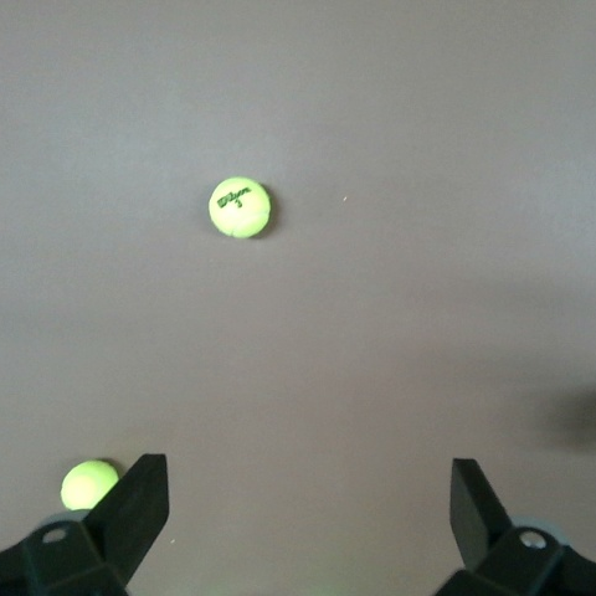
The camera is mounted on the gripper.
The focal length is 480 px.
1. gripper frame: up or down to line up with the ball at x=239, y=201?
Up.
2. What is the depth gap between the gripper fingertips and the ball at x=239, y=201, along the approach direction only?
Approx. 0.380m.
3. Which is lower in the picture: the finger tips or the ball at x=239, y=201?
The finger tips.
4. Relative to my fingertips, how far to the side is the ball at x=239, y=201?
Left 0.102m.
